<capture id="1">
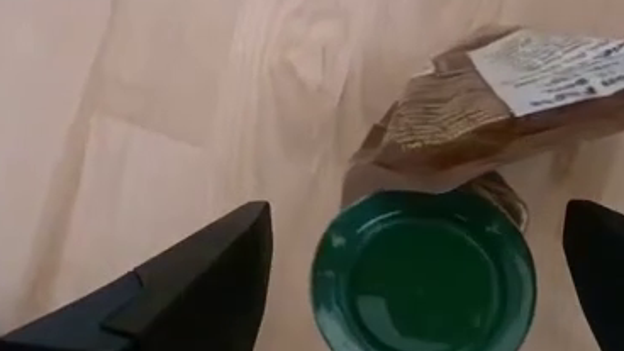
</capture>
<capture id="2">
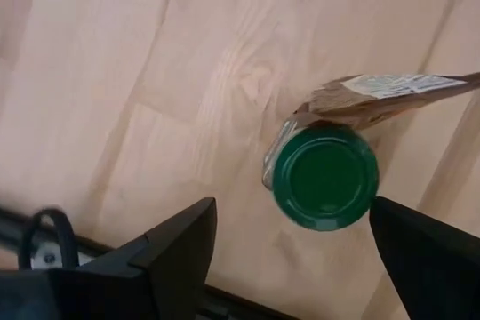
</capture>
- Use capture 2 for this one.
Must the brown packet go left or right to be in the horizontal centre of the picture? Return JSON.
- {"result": "left"}
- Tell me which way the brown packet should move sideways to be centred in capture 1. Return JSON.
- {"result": "left"}
